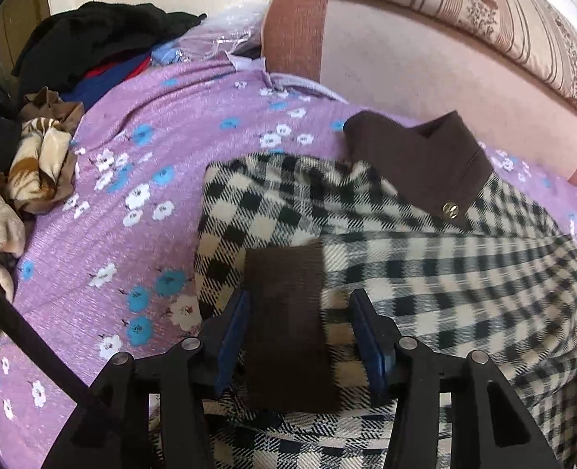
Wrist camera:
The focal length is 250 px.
What depth would a depth sensor at the camera report for the spot at x=158, y=295?
(1) 10.5 cm
(2) 16.0 cm
2
Of the spot at x=323, y=316 and the spot at x=409, y=34, which is a longer way from the camera?
(1) the spot at x=323, y=316
(2) the spot at x=409, y=34
2
What's the depth to the spot at x=267, y=437?
(1) 6.5 cm
(2) 10.0 cm
2
Figure out whether the spot at x=252, y=79 or the spot at x=136, y=155 is nearer the camera.
(1) the spot at x=136, y=155
(2) the spot at x=252, y=79
1
What's the z-distance of the spot at x=178, y=291 from the camera?
(1) 16.4 cm
(2) 1.7 cm
(3) 7.7 cm
(4) 3.6 cm
1
